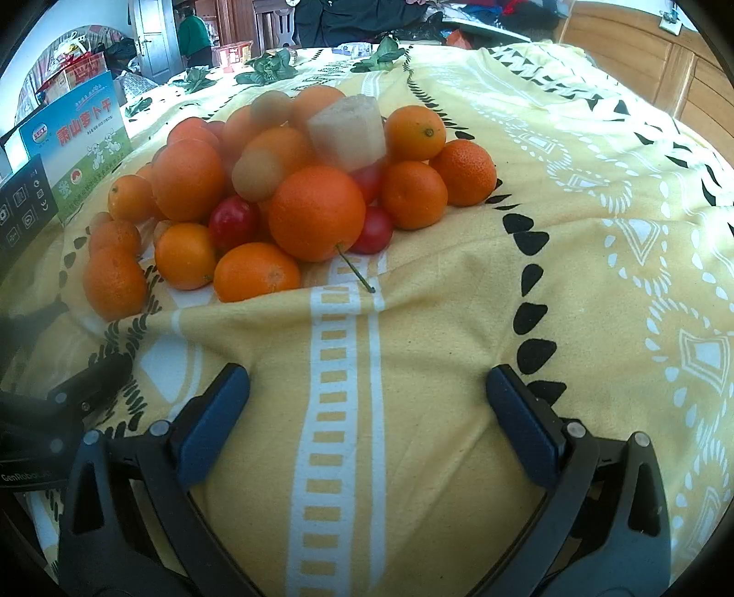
which is deeper the surface at (507, 167) or the pale chunk seen at (347, 132)
Answer in a sentence.
When the surface at (507, 167) and the pale chunk seen at (347, 132) are compared by camera distance, the farther is the surface at (507, 167).
So how far is the pale chunk seen at (347, 132) from the surface at (283, 156)? Answer in a sentence.
The 3D distance between the pale chunk seen at (347, 132) and the surface at (283, 156) comes to 0.031m.
Where along the depth axis is the surface at (581, 332), counting from the camera? Answer in a sentence.
The camera sees the surface at (581, 332) at a depth of 0.093m.
What's the as-the-crow-flies distance from the surface at (434, 177) to the surface at (507, 167)? Answer in a sentence.
Between the surface at (434, 177) and the surface at (507, 167), the distance is 0.074m.
When you look at this photo, can you tell me which of the two, the surface at (434, 177) or the surface at (322, 231), is positioned farther away from the camera that took it? Answer in a sentence.
Depth comparison of the surface at (434, 177) and the surface at (322, 231): the farther is the surface at (434, 177).
What depth would a depth sensor at the camera report for the surface at (402, 254)? Answer in a sentence.
The distance between the lens and the surface at (402, 254) is 0.128m.
distance camera the surface at (191, 238)
Answer in a sentence.
From where the picture was taken, the surface at (191, 238) is about 0.117m away.
Give the depth of the surface at (283, 156) relative to the camera. Answer in a sentence.
The distance from the camera to the surface at (283, 156) is 0.112m.
